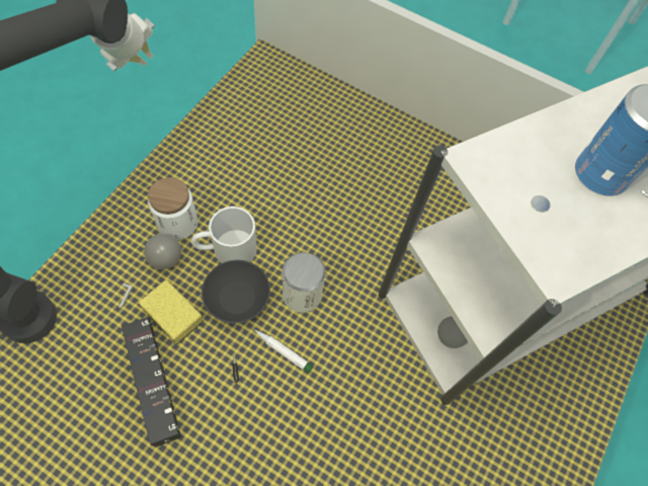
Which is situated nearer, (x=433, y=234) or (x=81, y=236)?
(x=433, y=234)

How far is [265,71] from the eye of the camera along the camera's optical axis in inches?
52.15

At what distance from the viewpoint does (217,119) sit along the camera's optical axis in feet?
4.10

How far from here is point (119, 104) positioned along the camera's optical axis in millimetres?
2011

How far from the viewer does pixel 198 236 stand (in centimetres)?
103.4

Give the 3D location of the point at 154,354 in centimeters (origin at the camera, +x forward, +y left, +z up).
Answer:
(96.8, 28.7, -18.9)

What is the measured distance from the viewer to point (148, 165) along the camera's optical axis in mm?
1186

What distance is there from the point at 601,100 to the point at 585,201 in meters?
0.16

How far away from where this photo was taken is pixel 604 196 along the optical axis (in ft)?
2.20

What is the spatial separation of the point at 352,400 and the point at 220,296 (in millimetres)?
306

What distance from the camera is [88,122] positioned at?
196.9 cm

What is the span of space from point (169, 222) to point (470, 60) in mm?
641

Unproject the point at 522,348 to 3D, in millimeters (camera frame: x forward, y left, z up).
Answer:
(1035, -360, -191)

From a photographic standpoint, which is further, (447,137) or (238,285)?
(447,137)

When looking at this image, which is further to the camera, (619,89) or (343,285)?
(343,285)

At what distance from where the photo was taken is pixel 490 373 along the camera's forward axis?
1.01 m

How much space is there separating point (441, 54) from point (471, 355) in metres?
0.58
